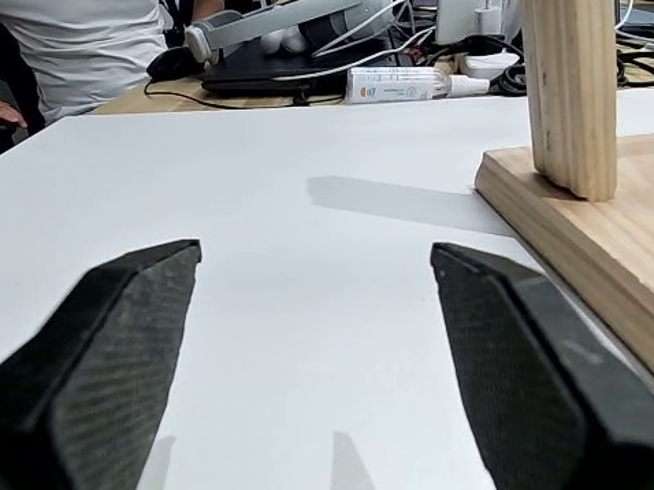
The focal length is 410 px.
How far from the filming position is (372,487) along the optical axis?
12.2 centimetres

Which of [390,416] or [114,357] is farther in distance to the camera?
[390,416]

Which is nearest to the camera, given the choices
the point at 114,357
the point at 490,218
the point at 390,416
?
the point at 114,357

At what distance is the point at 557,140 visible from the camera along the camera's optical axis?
200 millimetres

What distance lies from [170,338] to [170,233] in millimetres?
181

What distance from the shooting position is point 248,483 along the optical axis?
0.123 metres

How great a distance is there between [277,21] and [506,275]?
57.6 centimetres

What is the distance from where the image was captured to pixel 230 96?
1.813 feet

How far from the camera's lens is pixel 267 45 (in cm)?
60.5

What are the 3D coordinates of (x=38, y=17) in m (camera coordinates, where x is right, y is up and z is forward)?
(-0.596, 0.472, 0.838)

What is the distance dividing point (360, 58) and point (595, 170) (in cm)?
43.3

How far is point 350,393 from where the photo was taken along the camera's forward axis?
14.8cm

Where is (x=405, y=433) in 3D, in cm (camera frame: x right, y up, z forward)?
(2.5, -6.1, 13.5)

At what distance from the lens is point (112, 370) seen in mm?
61

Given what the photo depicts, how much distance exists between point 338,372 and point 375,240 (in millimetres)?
94

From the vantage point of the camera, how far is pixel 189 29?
23.56 inches

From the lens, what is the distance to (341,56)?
0.560 meters

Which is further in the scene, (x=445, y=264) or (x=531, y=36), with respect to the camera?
(x=531, y=36)

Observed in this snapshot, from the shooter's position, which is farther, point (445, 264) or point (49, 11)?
point (49, 11)

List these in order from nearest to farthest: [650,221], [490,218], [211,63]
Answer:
[650,221] < [490,218] < [211,63]

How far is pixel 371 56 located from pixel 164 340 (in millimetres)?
530

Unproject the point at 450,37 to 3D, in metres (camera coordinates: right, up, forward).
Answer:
(0.161, 0.270, 0.542)

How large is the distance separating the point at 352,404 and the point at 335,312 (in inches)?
1.81
